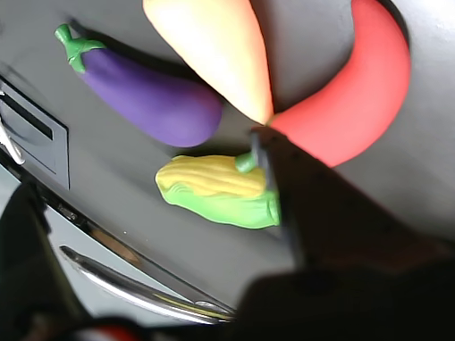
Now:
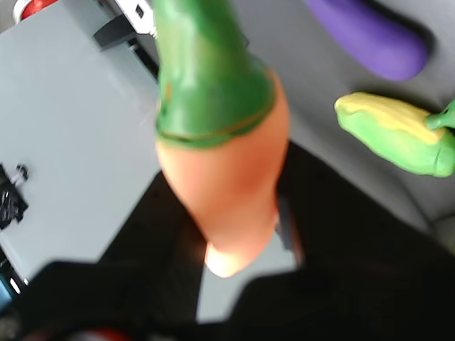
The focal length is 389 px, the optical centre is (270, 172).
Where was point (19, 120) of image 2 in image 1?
out of view
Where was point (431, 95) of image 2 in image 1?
[246, 138]
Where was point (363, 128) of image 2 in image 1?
[185, 198]
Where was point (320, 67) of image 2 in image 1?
[134, 136]
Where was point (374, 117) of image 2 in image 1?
[190, 185]
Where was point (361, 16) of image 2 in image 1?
[135, 85]
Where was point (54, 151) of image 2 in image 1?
out of view
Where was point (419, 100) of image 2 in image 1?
[237, 145]
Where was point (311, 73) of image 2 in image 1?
[129, 143]
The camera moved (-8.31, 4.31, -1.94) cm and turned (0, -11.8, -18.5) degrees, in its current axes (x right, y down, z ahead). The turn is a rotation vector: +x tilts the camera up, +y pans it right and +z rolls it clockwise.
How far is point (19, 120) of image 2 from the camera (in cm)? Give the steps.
In image 1: out of view, so can't triangulate
Estimated depth ~ 46.8 cm
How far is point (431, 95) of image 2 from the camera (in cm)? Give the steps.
In image 1: (246, 138)
Lens distortion: too large to triangulate
Estimated depth ~ 28.4 cm
